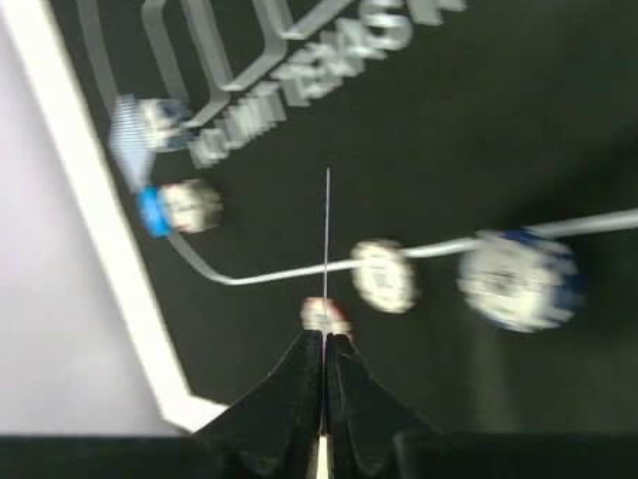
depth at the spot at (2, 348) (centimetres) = 76
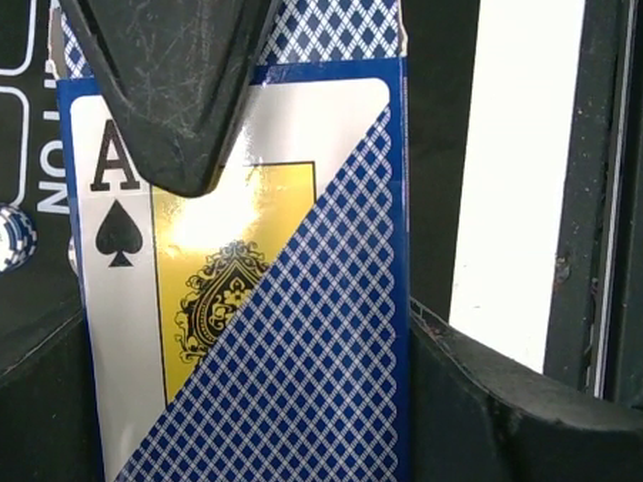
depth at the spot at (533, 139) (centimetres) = 33
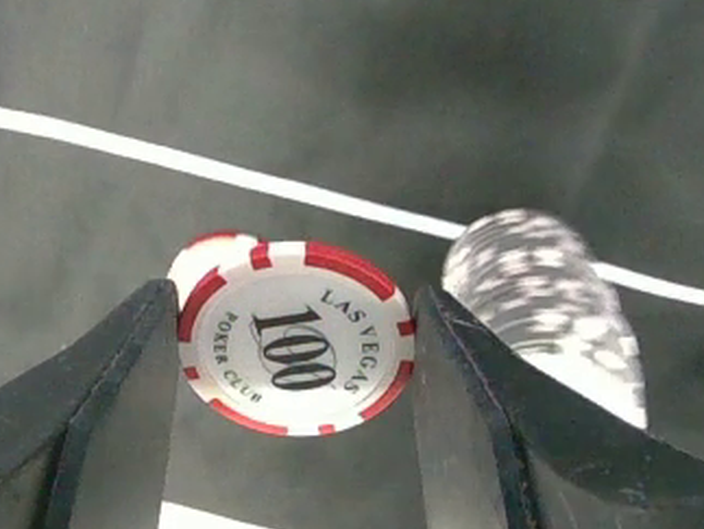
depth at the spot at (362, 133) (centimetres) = 23
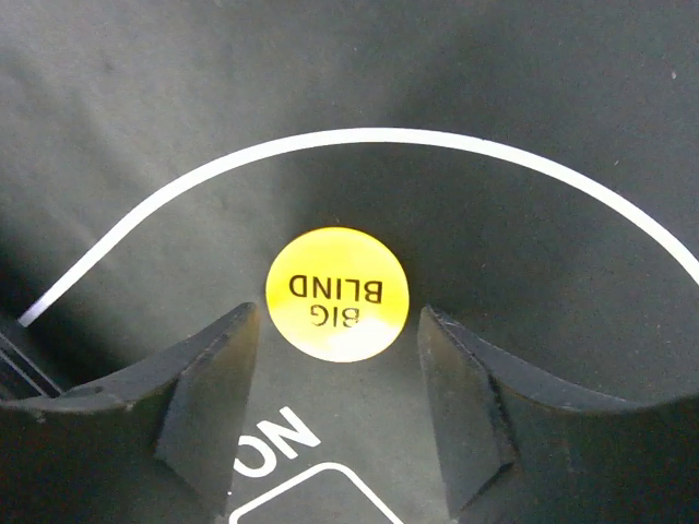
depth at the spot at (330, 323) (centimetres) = 15
